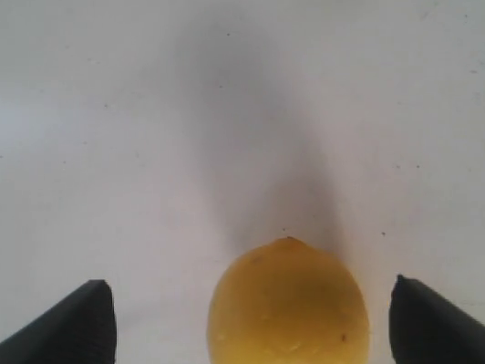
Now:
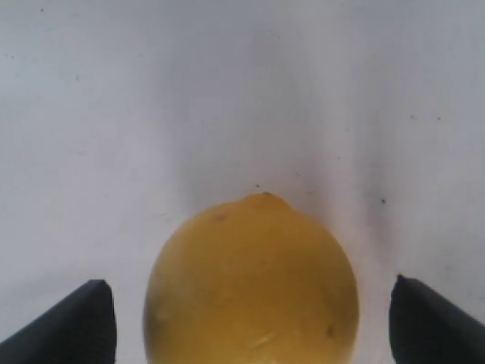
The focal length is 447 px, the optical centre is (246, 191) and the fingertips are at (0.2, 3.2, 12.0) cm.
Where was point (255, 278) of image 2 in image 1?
[282, 302]
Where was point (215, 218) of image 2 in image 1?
[252, 261]
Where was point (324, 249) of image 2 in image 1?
[336, 277]
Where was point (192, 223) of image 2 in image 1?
[236, 266]
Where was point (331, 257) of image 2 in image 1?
[342, 283]
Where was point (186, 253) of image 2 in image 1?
[233, 288]
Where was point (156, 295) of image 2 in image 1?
[215, 322]
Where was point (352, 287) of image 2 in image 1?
[360, 305]
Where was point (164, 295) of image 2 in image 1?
[220, 321]
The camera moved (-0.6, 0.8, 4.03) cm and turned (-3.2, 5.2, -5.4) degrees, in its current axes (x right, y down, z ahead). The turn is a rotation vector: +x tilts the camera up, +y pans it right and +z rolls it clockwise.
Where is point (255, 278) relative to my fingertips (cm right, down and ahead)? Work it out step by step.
Same point in image 1: (282, 302)
Lens distortion: small
Without the rotation = (282, 302) rotated by (3.2, -5.2, 5.4) degrees = (232, 277)
Parallax in x = 232 − 255 = -23 px
Pixels from centre = 232 − 246 = -14 px
Depth = (focal length × move right − pixels from centre × move ahead) ÷ parallax = (447 × (-0.6) − (-14) × 4.03) ÷ (-23) = (-268.2 − (-56.42)) ÷ (-23) = -211.78 ÷ (-23) = 9.2 cm
Right of the camera = (x − centre x) × depth ÷ focal length = (255 − 246) × 9.2 ÷ 447 = 0.2 cm
Down from the camera = (y − centre y) × depth ÷ focal length = (278 − 191) × 9.2 ÷ 447 = 1.8 cm
From the fingertips = (right, down, depth) − fingertips = (0.2, 1.8, 9.2) − (0.2, 3.2, 12.0) = (0.0, -1.4, -2.8) cm
Between the fingers? no
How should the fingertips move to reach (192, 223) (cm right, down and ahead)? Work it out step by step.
Same point in image 1: (236, 266)
Lens distortion: small
Without the rotation = (236, 266) rotated by (3.2, -5.2, 5.4) degrees = (190, 238)
Parallax in y = 238 − 223 = 15 px
Pixels from centre = 238 − 191 = 47 px
Depth = (focal length × move down − pixels from centre × move ahead) ÷ parallax = (447 × 0.8 − 47 × 4.03) ÷ 15 = (357.6 − 189.41) ÷ 15 = 168.19 ÷ 15 = 11.2 cm
Right of the camera = (x − centre x) × depth ÷ focal length = (192 − 246) × 11.2 ÷ 447 = -1.4 cm
Down from the camera = (y − centre y) × depth ÷ focal length = (223 − 191) × 11.2 ÷ 447 = 0.8 cm
From the fingertips = (right, down, depth) − fingertips = (-1.4, 0.8, 11.2) − (0.2, 3.2, 12.0) = (-1.6, -2.4, -0.8) cm
Between the fingers? no
